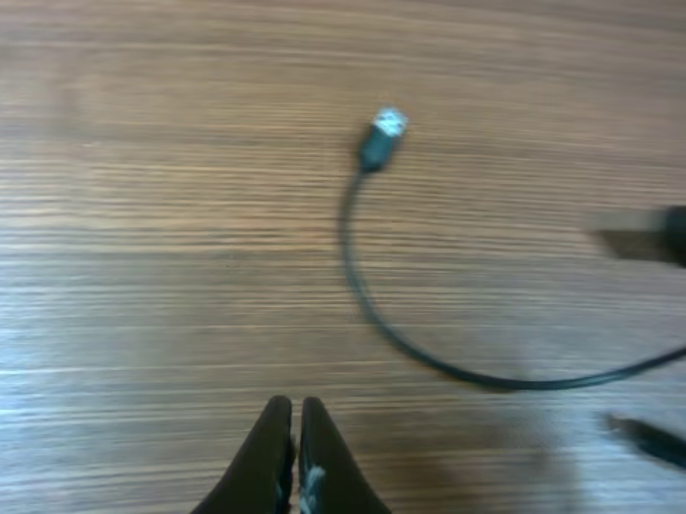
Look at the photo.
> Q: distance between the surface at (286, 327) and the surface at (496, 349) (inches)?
About 3.5 inches.
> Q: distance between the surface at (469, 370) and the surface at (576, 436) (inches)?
About 1.9 inches.
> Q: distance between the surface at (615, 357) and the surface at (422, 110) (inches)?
About 5.6 inches.
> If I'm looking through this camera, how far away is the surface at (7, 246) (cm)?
16.7 centimetres.
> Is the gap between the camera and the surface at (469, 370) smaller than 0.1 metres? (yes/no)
no
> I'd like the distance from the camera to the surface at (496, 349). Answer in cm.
It's about 19.8 centimetres away.
